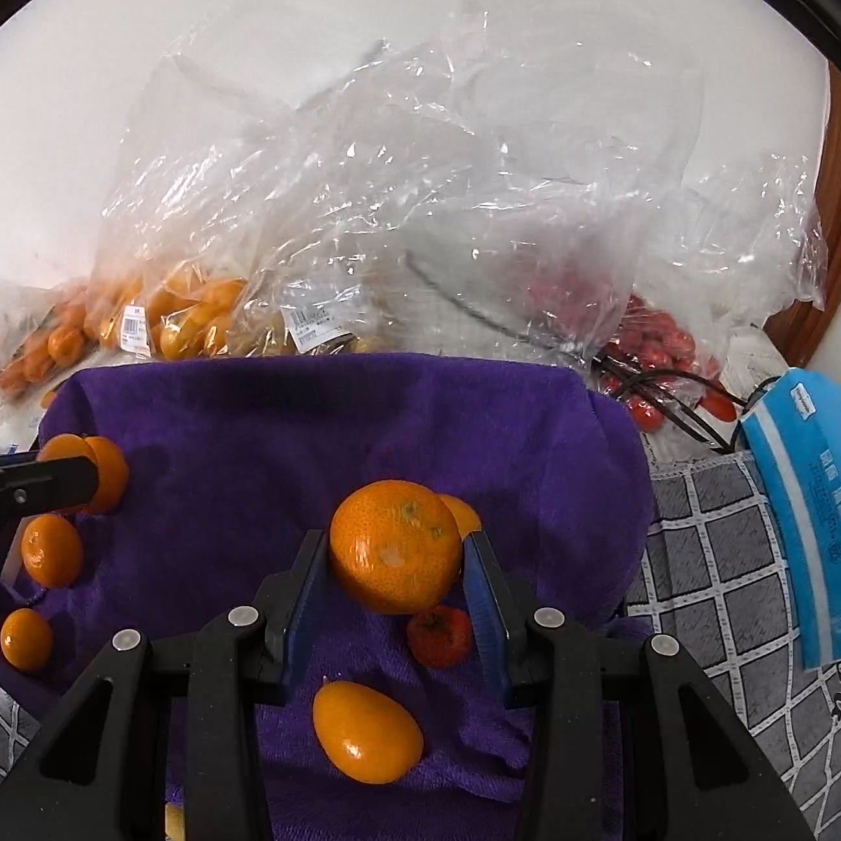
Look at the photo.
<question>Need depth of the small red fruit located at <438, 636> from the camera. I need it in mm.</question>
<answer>About 126 millimetres.</answer>
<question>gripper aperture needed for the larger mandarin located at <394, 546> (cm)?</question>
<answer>About 3.7 centimetres.</answer>
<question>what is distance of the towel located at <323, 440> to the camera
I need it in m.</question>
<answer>About 0.197 metres.</answer>
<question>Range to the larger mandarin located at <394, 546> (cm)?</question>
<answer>About 10.4 centimetres.</answer>
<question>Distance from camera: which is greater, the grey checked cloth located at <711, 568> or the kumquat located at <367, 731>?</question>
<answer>The grey checked cloth.</answer>
